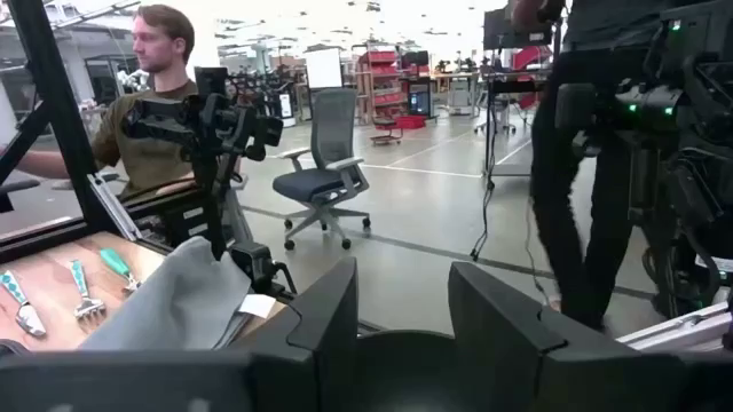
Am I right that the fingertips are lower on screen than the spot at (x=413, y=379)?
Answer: No.
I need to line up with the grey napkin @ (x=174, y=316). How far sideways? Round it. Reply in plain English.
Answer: Around 0.20 m to the left.
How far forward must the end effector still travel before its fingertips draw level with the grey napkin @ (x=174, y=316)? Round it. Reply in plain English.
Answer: About 0.21 m.
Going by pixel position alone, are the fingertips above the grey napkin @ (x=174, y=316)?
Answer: Yes.
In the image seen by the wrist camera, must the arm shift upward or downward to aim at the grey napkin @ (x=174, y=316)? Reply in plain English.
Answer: Shift down.
